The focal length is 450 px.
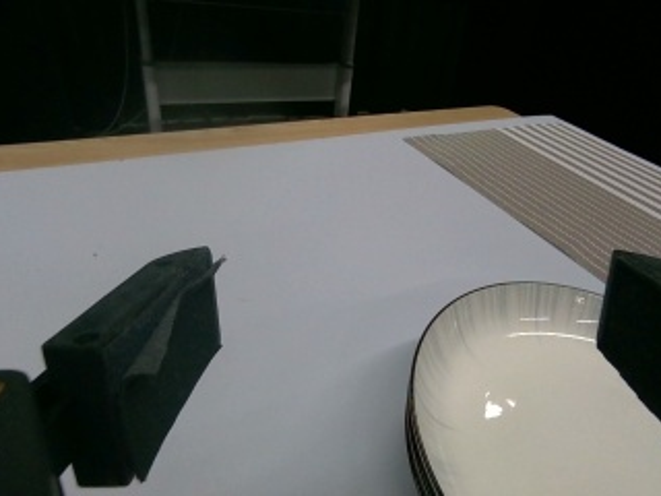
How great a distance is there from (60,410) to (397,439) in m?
0.181

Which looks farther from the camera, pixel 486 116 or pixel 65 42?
pixel 65 42

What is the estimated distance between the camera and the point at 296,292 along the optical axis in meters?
0.292

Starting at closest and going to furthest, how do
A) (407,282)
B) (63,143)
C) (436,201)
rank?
(407,282) < (436,201) < (63,143)

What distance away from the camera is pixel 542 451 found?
0.206 metres

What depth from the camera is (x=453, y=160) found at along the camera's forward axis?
48.1cm

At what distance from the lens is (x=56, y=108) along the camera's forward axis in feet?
4.898

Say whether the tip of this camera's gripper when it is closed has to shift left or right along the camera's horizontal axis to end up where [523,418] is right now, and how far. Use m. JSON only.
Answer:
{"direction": "right", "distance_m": 0.078}

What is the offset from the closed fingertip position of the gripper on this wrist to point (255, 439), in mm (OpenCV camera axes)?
(-53, 81, 97)

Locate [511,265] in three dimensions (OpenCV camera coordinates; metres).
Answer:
(0.140, 0.014, 0.337)

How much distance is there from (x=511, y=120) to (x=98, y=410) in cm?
64.9

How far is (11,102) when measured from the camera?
4.799 feet

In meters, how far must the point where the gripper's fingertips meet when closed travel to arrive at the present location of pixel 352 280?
0.195

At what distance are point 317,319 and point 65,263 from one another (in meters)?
0.163

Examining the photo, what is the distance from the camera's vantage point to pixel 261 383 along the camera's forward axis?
23.5cm

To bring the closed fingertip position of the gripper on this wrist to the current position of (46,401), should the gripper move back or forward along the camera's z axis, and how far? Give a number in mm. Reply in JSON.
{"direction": "back", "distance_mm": 49}

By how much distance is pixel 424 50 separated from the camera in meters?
1.649

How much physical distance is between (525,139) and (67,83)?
5.007 feet

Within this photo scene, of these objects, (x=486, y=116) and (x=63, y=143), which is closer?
(x=63, y=143)

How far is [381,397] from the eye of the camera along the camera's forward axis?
23.3 cm

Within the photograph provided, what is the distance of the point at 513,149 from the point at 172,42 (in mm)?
1401

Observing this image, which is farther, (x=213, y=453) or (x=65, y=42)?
(x=65, y=42)

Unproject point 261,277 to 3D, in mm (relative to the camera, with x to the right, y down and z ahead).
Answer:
(-45, 20, 300)

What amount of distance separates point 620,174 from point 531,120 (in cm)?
16.2

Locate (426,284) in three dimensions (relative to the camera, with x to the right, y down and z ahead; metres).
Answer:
(0.067, 0.025, 0.310)

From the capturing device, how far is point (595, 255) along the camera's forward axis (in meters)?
0.356

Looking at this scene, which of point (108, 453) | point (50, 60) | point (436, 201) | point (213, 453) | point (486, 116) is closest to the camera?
point (108, 453)
